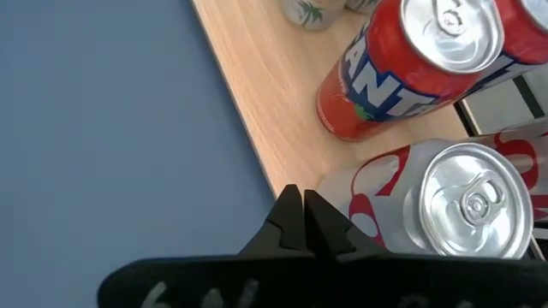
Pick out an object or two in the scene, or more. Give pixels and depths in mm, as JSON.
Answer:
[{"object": "white-and-red can", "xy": [445, 201], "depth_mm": 120}]

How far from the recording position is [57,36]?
10.24 inches

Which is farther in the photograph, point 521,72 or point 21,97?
point 21,97

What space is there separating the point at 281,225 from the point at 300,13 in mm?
213

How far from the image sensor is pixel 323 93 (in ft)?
0.711

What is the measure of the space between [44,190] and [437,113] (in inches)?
14.15

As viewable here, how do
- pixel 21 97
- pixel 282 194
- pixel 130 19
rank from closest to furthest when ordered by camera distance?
pixel 282 194 < pixel 21 97 < pixel 130 19

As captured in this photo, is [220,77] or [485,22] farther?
[220,77]

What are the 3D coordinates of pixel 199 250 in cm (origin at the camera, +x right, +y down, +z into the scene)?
(-6.8, 8.3, 24.1)

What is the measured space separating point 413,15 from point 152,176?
0.750 feet

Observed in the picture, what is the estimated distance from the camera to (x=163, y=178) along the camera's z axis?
24.9 cm

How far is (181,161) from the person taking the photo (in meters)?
0.255

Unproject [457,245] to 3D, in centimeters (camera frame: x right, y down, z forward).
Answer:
(7.6, 3.8, 11.6)

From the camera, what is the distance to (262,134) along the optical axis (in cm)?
22.6

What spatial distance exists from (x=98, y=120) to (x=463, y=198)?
0.283 m

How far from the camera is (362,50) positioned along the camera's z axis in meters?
0.151

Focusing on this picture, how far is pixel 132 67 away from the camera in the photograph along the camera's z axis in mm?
266

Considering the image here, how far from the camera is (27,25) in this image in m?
0.257
